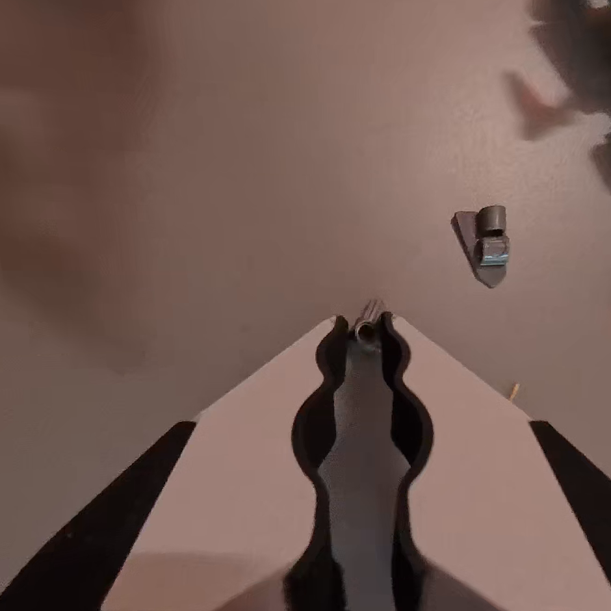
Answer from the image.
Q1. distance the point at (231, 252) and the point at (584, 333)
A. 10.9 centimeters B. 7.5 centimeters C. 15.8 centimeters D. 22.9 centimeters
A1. A. 10.9 centimeters

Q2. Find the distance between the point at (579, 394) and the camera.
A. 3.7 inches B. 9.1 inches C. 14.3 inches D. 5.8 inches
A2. D. 5.8 inches

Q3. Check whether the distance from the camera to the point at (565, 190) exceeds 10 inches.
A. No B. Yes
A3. A. No

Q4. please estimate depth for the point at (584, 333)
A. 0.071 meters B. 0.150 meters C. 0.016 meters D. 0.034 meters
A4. B. 0.150 meters

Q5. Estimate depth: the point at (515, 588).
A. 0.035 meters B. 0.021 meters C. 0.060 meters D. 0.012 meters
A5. C. 0.060 meters

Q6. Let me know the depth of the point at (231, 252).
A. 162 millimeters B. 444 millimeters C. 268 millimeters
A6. A. 162 millimeters

